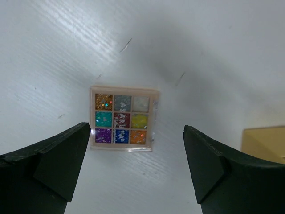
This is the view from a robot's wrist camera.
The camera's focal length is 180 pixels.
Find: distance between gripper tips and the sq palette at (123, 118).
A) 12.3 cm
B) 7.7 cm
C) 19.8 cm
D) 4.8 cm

D)

